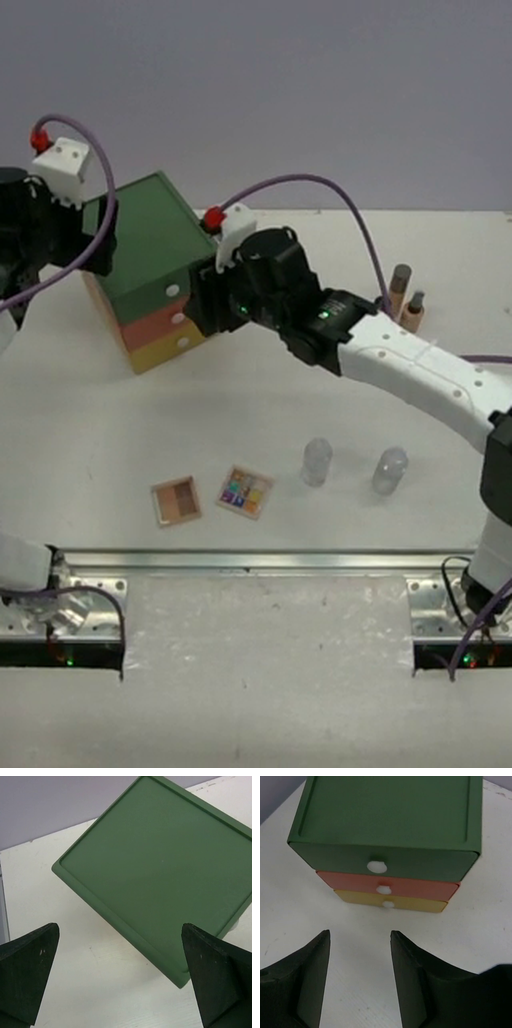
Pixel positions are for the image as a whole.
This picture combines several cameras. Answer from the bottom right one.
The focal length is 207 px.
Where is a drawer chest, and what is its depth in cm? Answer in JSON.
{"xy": [390, 823], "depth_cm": 19.6}
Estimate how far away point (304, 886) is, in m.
0.444
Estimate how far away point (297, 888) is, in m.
0.446
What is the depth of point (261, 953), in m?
0.418
